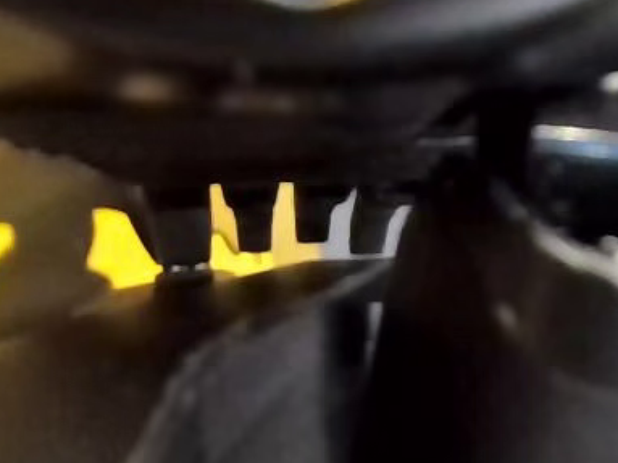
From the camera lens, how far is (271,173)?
77mm

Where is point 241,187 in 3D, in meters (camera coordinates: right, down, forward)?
(-0.013, -0.008, 0.093)

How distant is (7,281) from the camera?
90mm

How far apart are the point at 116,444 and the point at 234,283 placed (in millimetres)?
36

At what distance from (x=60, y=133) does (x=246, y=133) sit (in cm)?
2.4

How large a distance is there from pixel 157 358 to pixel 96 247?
0.041 metres

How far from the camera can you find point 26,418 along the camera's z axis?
7.4cm

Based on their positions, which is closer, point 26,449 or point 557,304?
point 557,304

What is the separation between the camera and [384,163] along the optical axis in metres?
0.071

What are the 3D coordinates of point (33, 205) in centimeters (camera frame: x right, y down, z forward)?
(-5.7, -0.5, 9.5)

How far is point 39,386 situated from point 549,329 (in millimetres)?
79

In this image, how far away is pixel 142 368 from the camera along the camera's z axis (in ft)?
0.258

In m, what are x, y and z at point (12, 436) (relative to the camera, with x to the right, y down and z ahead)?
(-0.048, 0.033, 0.072)

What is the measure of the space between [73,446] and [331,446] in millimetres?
41

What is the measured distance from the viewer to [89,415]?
0.075 metres

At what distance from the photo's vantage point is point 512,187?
5.5 centimetres

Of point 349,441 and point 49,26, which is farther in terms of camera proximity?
point 349,441

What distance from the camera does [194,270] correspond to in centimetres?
10.6

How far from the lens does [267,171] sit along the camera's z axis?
0.076 m

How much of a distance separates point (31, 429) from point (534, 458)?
7.2cm

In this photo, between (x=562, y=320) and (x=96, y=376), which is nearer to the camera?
(x=562, y=320)
